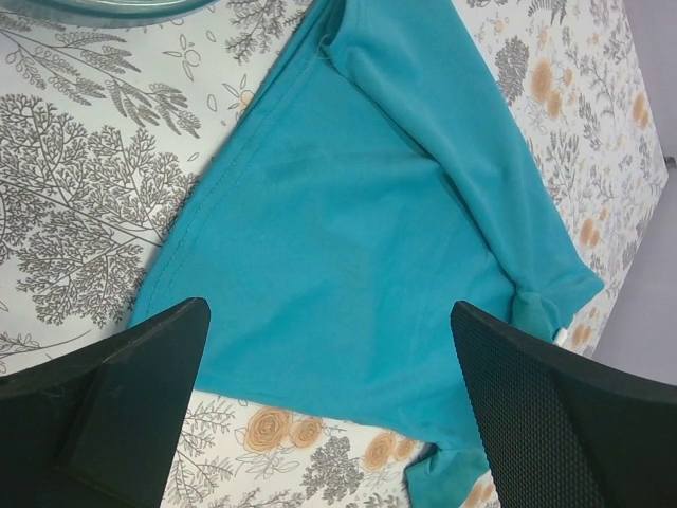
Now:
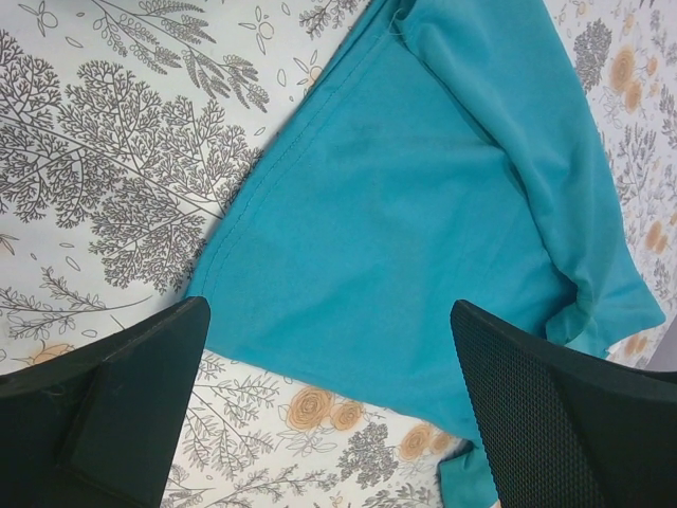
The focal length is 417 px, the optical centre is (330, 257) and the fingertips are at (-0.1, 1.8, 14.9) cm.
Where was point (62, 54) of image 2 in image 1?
out of view
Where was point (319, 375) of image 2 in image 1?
[275, 394]
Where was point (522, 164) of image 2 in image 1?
[456, 174]
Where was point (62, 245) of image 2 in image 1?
out of view
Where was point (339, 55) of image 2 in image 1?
[269, 79]
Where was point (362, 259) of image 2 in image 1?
[309, 276]
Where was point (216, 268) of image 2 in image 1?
[159, 296]
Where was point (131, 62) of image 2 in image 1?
[51, 95]
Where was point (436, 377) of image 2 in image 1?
[394, 385]
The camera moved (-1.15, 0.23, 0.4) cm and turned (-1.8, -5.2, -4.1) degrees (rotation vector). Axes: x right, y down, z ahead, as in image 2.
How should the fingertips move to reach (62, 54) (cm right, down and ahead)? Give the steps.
In image 1: out of view, so can't triangulate
Depth ≈ 17.4 cm
Right of the camera ≈ -11.4 cm
Down from the camera ≈ -8.6 cm
From the fingertips = (right, down, depth) - fingertips = (-11.4, -8.6, 17.4) - (-0.1, 1.8, 14.9) = (-11.3, -10.4, 2.5) cm
Between the fingers? no
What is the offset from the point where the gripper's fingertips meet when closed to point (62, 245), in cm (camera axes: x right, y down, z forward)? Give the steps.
In image 1: out of view, so can't triangulate
Depth ≈ 19.6 cm
Right of the camera ≈ -12.8 cm
Down from the camera ≈ -0.6 cm
From the fingertips = (right, down, depth) - fingertips = (-12.8, -0.6, 19.6) - (-0.1, 1.8, 14.9) = (-12.7, -2.4, 4.7) cm
Between the fingers? no
